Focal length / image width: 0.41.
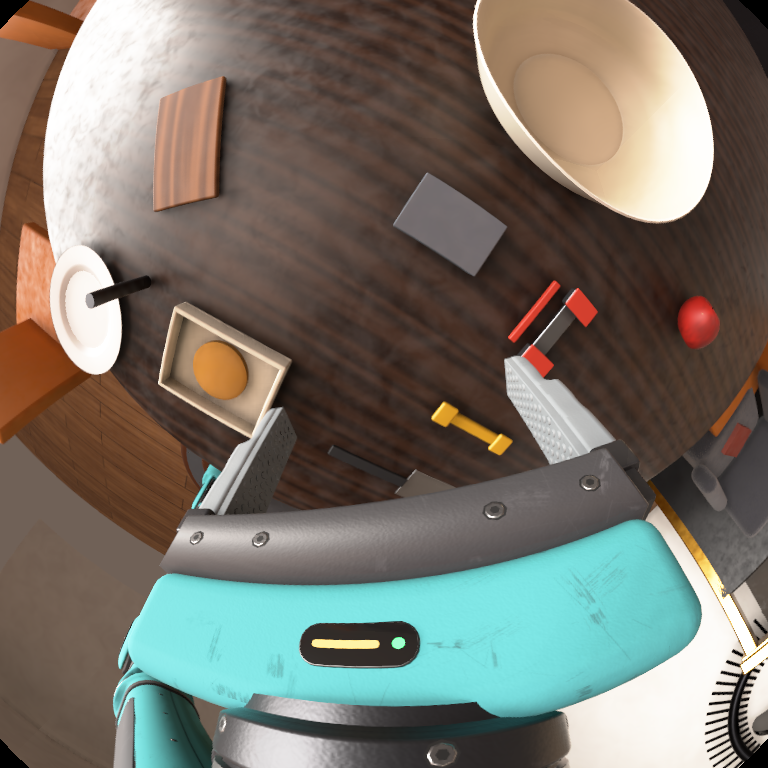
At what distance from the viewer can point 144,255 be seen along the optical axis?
1.227 ft

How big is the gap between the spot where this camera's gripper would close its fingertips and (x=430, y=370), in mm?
314

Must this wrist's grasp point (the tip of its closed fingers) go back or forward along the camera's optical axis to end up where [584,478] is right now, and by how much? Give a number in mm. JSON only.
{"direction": "back", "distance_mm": 99}

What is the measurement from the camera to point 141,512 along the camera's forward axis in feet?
6.21

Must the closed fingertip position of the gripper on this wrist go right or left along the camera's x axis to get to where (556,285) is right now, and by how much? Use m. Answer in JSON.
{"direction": "right", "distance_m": 0.237}

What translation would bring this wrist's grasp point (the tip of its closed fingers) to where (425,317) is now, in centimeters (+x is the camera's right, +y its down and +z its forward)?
(5.2, -10.0, 27.1)

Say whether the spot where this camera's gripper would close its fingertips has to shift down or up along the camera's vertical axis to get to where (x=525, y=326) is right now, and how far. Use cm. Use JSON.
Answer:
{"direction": "up", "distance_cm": 9.0}

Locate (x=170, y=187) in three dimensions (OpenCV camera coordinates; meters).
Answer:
(-0.310, -0.285, 0.321)

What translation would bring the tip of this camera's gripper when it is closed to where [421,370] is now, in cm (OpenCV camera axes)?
(5.0, -2.8, 30.6)

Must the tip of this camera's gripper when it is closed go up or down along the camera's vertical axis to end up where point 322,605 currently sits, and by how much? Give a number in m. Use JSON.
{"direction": "down", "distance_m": 0.029}

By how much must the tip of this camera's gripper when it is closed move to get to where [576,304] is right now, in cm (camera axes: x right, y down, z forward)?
(26.8, -12.1, 22.7)

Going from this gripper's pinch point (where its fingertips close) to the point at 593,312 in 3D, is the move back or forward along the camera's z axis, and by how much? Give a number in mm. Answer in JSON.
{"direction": "forward", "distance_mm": 231}

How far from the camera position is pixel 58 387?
0.65m

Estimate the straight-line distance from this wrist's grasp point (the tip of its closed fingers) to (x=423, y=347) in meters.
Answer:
0.30

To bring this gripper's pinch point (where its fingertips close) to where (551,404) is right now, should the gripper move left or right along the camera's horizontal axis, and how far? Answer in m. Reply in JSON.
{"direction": "right", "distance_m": 0.054}

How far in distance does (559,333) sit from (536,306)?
0.06 metres

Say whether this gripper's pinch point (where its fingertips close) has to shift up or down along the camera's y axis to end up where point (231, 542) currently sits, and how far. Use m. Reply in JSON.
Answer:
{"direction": "down", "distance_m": 0.029}

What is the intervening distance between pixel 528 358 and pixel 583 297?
12.3 cm

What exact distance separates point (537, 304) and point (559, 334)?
6.5 cm

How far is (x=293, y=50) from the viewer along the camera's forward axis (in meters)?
0.24
